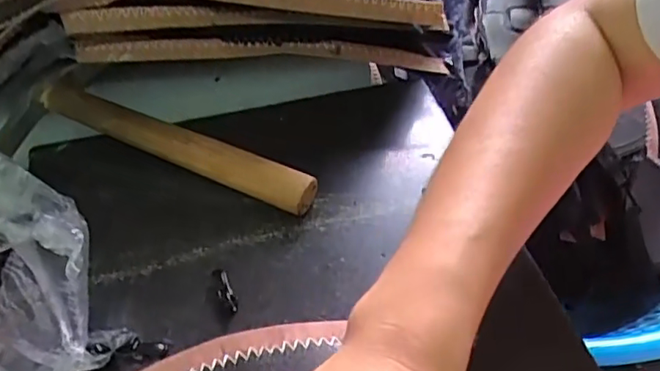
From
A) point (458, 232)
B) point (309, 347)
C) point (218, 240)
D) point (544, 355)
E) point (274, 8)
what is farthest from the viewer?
point (274, 8)

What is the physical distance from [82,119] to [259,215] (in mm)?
156

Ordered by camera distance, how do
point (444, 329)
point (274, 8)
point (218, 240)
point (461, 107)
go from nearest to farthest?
point (444, 329), point (218, 240), point (274, 8), point (461, 107)

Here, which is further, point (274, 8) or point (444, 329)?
point (274, 8)

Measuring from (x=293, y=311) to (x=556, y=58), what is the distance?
0.190 meters

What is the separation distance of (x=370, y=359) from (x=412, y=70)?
289 millimetres

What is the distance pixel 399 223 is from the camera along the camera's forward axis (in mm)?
347

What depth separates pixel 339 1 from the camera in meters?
0.375

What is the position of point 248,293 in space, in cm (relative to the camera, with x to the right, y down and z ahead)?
(-4.5, 6.1, 31.3)

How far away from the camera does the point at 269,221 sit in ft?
1.146

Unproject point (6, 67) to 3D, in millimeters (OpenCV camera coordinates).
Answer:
(-221, -81, 382)

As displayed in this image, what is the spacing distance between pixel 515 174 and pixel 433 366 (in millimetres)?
94

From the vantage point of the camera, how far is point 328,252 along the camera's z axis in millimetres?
332

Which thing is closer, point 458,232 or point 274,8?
point 458,232

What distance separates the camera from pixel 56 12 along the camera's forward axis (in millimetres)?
381

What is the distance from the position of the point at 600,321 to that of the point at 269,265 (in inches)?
18.12

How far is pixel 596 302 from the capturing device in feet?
2.015

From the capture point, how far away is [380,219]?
13.74 inches

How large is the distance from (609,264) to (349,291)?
398 mm

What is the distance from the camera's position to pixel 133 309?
0.313 metres

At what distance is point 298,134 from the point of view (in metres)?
0.434

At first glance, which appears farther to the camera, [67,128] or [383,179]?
[67,128]

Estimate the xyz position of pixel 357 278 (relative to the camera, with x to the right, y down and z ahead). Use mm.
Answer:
(16, 53, 320)
